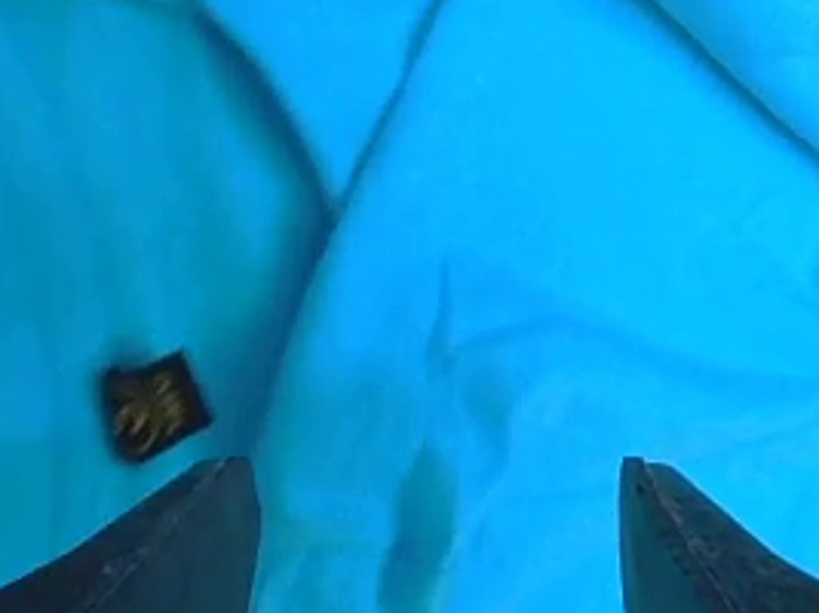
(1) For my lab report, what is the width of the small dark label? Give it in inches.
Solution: 0.7
